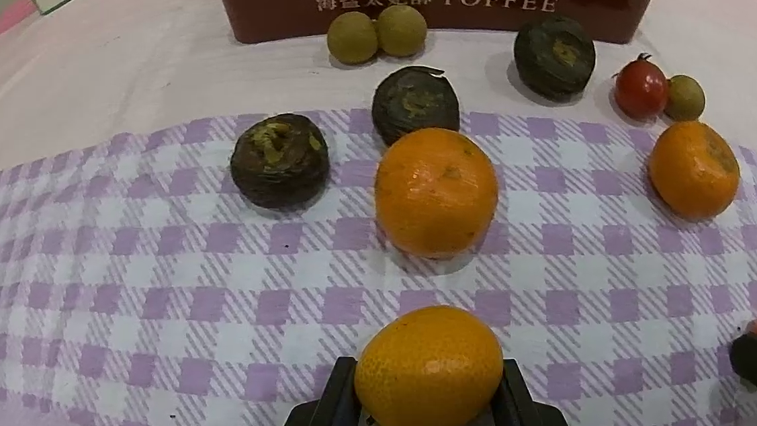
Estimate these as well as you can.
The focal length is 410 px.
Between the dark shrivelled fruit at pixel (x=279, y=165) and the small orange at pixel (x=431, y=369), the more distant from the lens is the dark shrivelled fruit.
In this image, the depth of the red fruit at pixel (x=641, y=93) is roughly 16 cm.
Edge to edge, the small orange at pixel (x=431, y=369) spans 4 cm.
